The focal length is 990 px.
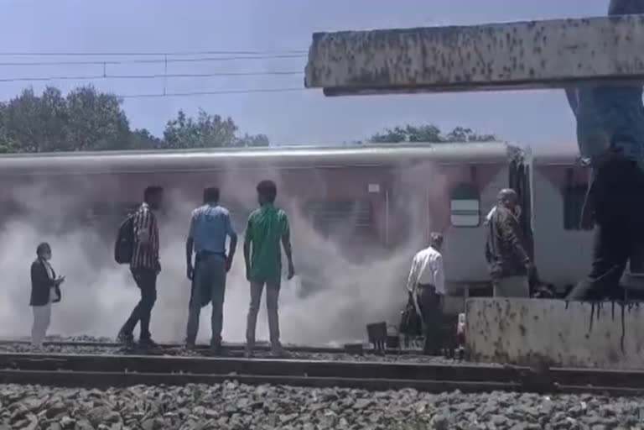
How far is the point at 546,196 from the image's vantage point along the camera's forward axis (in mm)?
13109

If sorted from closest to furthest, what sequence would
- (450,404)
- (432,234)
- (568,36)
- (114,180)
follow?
(568,36)
(450,404)
(432,234)
(114,180)

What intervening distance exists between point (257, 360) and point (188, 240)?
3093 millimetres

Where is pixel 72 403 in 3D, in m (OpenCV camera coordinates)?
(-1.63, 1.23, 6.48)

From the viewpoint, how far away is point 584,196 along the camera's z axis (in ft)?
42.6

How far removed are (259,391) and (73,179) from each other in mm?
8794

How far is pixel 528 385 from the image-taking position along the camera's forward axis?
262 inches

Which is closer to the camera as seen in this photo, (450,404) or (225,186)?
(450,404)

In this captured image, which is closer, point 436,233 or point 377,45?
point 377,45

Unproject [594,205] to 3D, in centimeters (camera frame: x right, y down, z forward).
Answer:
(180, -6, 654)

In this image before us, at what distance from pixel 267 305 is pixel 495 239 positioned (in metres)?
2.38

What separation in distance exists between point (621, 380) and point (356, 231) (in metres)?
6.95

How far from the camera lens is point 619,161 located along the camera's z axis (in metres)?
6.44

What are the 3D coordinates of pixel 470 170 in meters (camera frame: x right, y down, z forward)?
(2.00, -0.60, 13.30)

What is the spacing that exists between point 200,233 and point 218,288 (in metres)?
0.60

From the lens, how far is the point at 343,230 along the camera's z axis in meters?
13.5

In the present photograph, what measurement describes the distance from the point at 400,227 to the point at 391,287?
0.82m

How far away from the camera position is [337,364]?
732cm

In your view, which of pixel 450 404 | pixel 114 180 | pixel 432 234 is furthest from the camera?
pixel 114 180

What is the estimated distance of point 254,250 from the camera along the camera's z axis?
9984 millimetres

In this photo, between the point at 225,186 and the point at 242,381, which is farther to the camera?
the point at 225,186

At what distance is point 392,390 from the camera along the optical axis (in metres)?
6.90

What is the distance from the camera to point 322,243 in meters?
13.6
